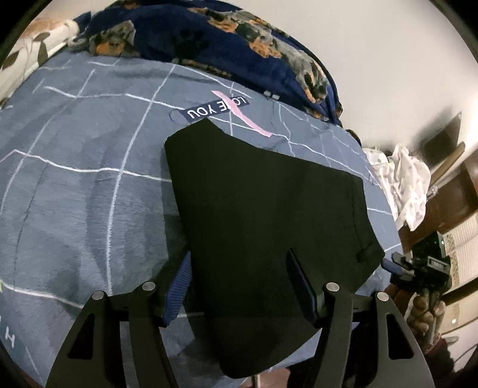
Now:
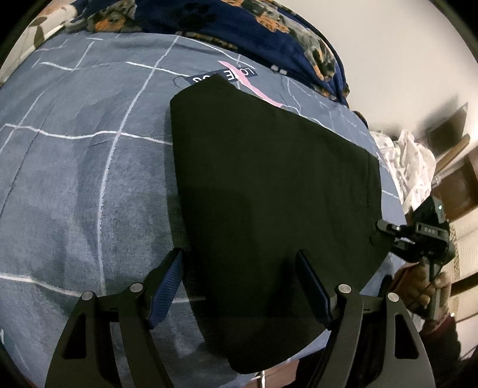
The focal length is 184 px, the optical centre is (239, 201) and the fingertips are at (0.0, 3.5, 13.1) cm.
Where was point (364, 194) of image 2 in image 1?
[351, 214]
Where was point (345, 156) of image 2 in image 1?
[332, 181]
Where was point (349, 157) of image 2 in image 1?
[336, 181]
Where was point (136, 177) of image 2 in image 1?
[138, 212]
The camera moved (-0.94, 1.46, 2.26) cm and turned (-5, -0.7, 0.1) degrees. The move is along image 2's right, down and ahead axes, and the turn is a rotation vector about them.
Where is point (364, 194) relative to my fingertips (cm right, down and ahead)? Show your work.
Same point in image 1: (351, 214)
Lens distortion: too large to triangulate
Depth by eye ≈ 20.9 cm
Right of the camera ≈ 17.1 cm
Down from the camera ≈ -1.0 cm
From the fingertips = (right, down, depth) − fingertips = (17.1, -1.0, 20.9) − (0.0, 3.5, 13.1) = (17.1, -4.5, 7.8) cm
Between the fingers? no
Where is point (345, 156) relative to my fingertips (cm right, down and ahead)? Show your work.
Same point in image 1: (332, 181)
Lens distortion: too large to triangulate
Depth by eye ≈ 20.4 cm
Right of the camera ≈ 13.7 cm
Down from the camera ≈ -5.8 cm
From the fingertips = (right, down, depth) − fingertips = (13.7, -5.8, 20.4) − (0.0, 3.5, 13.1) = (13.7, -9.3, 7.3) cm
Between the fingers? no
